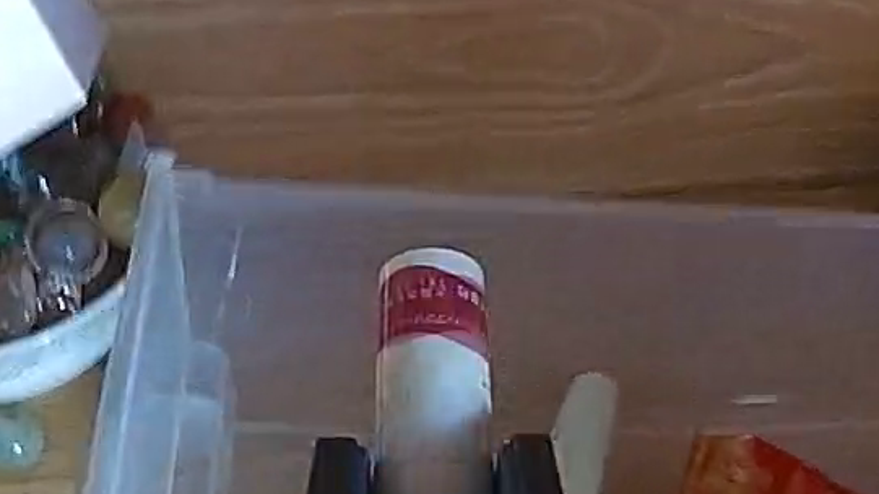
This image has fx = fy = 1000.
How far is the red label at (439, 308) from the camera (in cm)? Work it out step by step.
True size ≈ 1.4 cm
Edges: (381, 305), (485, 311)
Size in the image = √((485 - 381)² + (311 - 305)²) = 104 px
Distance from the camera = focal length × true size / size in the image = 1000 × 1.4 / 104 = 13.5 cm
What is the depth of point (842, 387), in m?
0.295
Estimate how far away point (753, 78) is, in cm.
34.7
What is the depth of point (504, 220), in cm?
23.7
